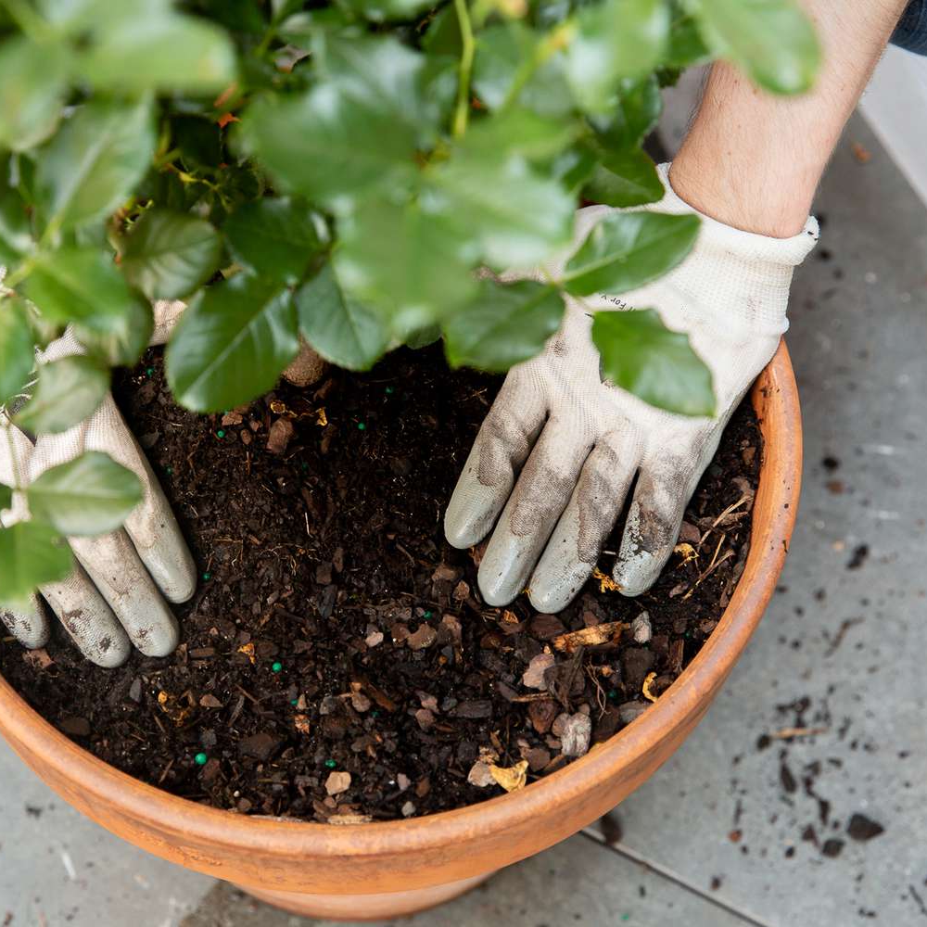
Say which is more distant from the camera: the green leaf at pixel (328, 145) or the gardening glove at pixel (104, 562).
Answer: The gardening glove.
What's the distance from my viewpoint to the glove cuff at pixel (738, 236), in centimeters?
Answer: 79.5 cm.
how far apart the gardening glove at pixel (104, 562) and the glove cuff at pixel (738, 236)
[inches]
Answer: 13.2 in.
